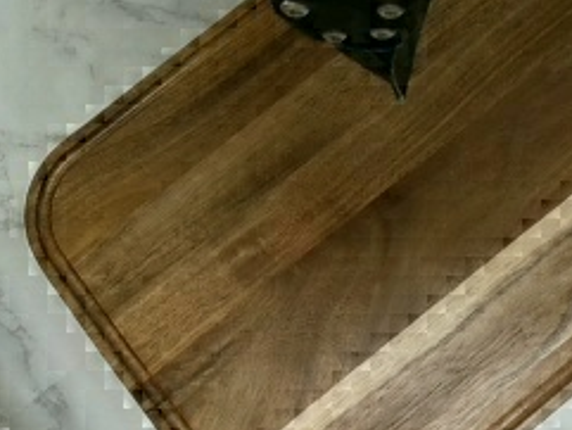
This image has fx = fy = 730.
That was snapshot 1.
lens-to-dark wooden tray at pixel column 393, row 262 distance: 0.43 metres.
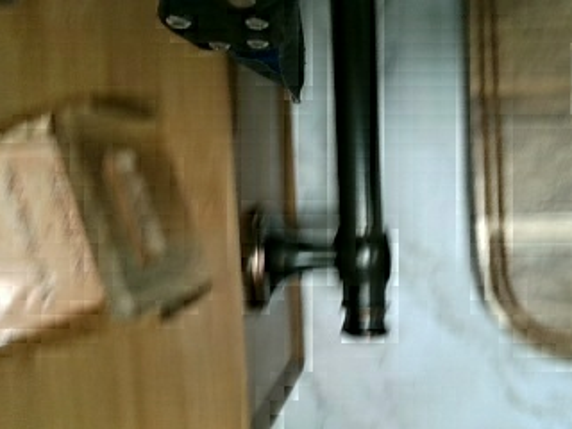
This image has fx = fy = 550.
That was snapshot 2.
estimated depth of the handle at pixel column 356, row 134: 0.25 metres.
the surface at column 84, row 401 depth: 0.24 metres.
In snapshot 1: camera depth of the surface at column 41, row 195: 0.48 metres.
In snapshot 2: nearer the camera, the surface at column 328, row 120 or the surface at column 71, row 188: The surface at column 71, row 188.
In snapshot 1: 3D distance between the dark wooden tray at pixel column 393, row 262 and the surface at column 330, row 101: 0.11 metres.
